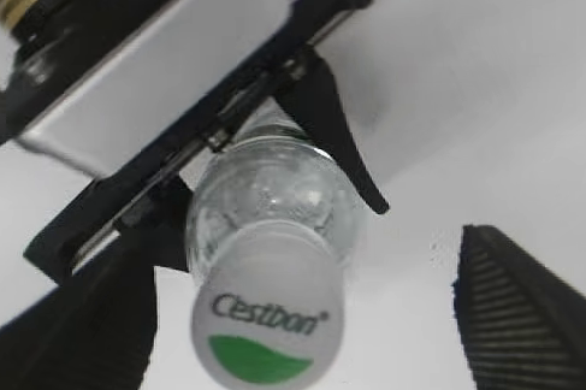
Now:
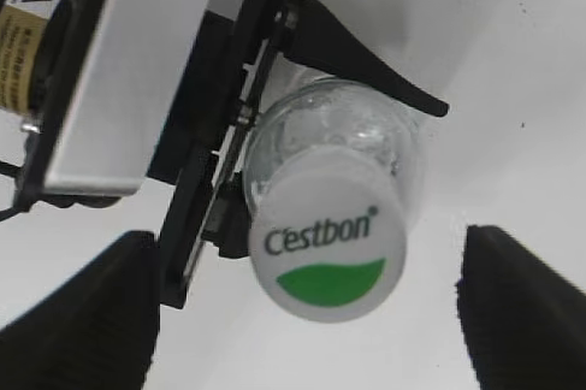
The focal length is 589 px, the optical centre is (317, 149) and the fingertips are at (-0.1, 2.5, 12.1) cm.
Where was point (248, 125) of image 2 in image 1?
[216, 149]
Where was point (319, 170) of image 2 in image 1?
[290, 258]
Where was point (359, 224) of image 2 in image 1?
[305, 322]
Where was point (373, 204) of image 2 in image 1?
[326, 310]
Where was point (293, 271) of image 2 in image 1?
[227, 336]
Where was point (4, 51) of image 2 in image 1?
out of view
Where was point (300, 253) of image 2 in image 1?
[241, 323]
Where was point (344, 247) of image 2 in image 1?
[283, 336]
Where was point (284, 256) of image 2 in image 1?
[225, 321]
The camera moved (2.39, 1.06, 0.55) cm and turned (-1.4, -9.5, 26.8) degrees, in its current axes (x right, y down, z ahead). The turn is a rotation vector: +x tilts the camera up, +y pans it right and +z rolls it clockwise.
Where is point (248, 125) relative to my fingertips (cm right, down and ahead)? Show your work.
In image 1: (216, 149)
Lens distortion: small
Corrected for the turn = (216, 149) rotated by (1.4, 9.5, -26.8) degrees = (319, 158)
Disparity in x = 319 - 248 = 71 px
Pixels from centre = 319 - 317 = 2 px
Depth = (focal length * move right - pixels from centre * move ahead) / disparity = (589 * 2.39 - 2 * 0.55) / 71 = (1407.71 - 1.1) / 71 = 1406.61 / 71 = 19.8 cm
Right of the camera = (x - centre x) * depth / focal length = (248 - 317) * 19.8 / 589 = -2.3 cm
Down from the camera = (y - centre y) * depth / focal length = (125 - 149) * 19.8 / 589 = -0.8 cm
From the fingertips = (right, down, depth) - fingertips = (-2.3, -0.8, 19.8) - (-0.1, 2.5, 12.1) = (-2.2, -3.3, 7.7) cm
Would closing now pinch that exact spot? no
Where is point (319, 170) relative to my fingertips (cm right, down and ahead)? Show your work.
In image 1: (290, 258)
Lens distortion: small
Corrected for the turn = (290, 258) rotated by (1.4, 9.5, -26.8) degrees = (434, 223)
Disparity in x = 434 - 319 = 115 px
Pixels from centre = 434 - 317 = 117 px
Depth = (focal length * move right - pixels from centre * move ahead) / disparity = (589 * 2.39 - 117 * 0.55) / 115 = (1407.71 - 64.35) / 115 = 1343.36 / 115 = 11.7 cm
Right of the camera = (x - centre x) * depth / focal length = (319 - 317) * 11.7 / 589 = 0.0 cm
Down from the camera = (y - centre y) * depth / focal length = (170 - 149) * 11.7 / 589 = 0.4 cm
From the fingertips = (right, down, depth) - fingertips = (0.0, 0.4, 11.7) - (-0.1, 2.5, 12.1) = (0.1, -2.1, -0.4) cm
Would closing now pinch that exact spot? no
